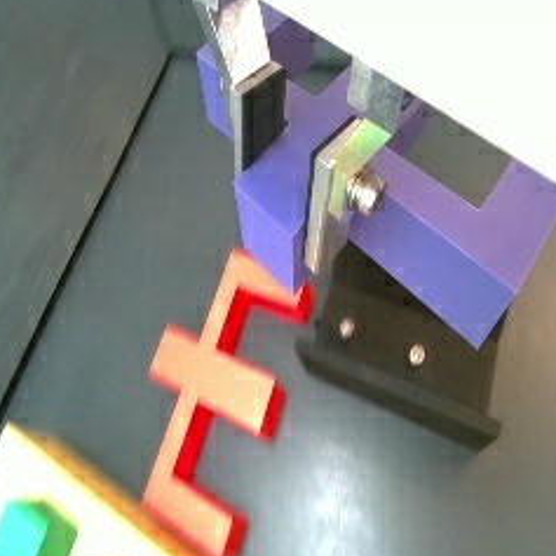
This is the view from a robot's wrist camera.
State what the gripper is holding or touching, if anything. The gripper's fingers are around a purple block-like piece with notches.
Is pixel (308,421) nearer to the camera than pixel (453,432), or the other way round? pixel (453,432)
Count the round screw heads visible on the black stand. Two
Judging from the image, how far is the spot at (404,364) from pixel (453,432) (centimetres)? 4.7
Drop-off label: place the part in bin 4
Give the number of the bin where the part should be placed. Bin 4
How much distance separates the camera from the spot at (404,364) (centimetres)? 26.1
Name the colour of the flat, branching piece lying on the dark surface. Red
